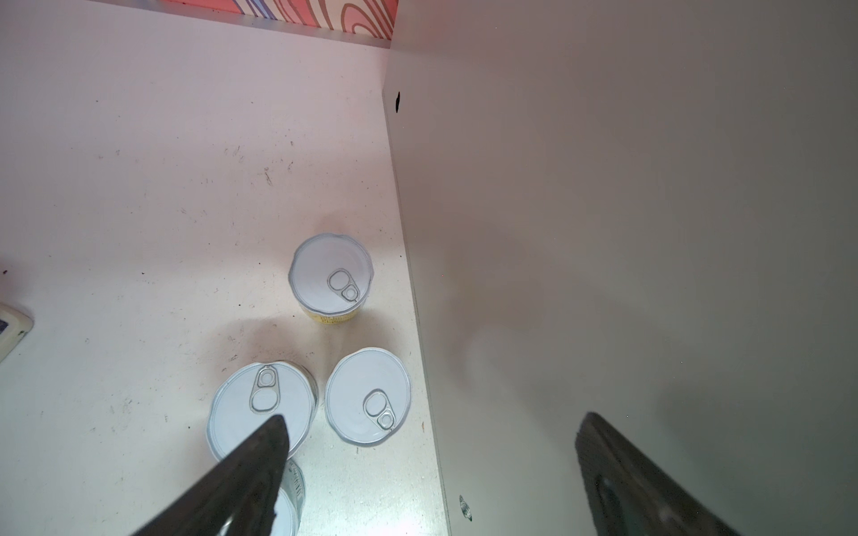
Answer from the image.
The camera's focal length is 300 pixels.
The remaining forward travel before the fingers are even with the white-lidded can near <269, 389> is 0.111m.
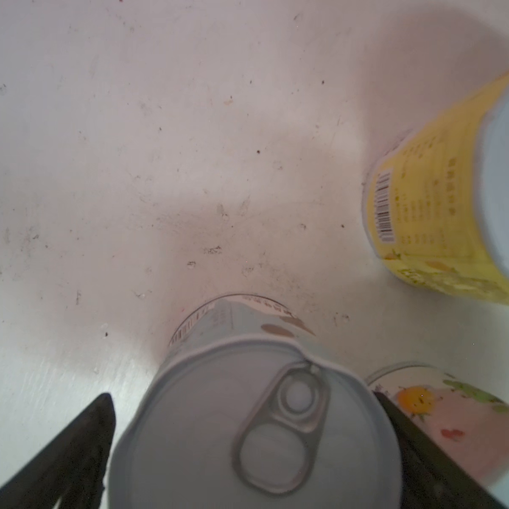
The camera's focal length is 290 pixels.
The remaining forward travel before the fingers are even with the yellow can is 0.013m.
